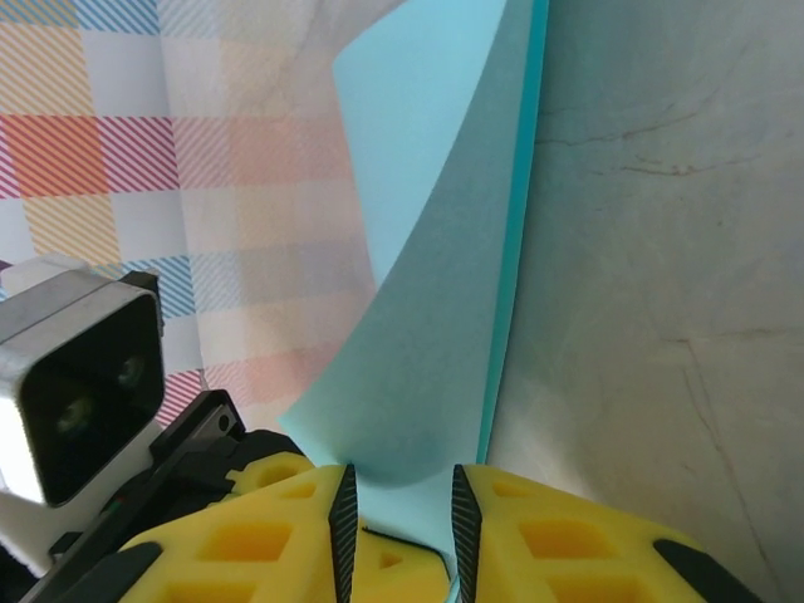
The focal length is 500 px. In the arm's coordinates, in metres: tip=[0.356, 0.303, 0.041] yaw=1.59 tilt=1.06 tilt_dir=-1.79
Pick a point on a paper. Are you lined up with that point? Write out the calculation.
Paper: pixel (436, 94)
Where the gripper would land if lowered straight down: (442, 475)
Error right in the picture ≈ -0.019 m
Error up in the picture ≈ 0.073 m
Picture right, in the arm's axes = (cos(yaw), sin(yaw)) = (cos(1.59), sin(1.59)) = (-0.019, 1.000)
Picture up, in the arm's axes = (-sin(yaw), cos(yaw)) = (-1.000, -0.019)
Move = error right × picture right + error up × picture up = -0.019 × (-0.019, 1.000) + 0.073 × (-1.000, -0.019) = (-0.073, -0.020) m
New position = tip + move = (0.356, 0.303) + (-0.073, -0.020) = (0.283, 0.283) m
Length of the move = √((-0.073)² + (-0.020)²) = 0.076 m
Lined up (within 0.02 m)? 0.076 ≥ 0.02, so no
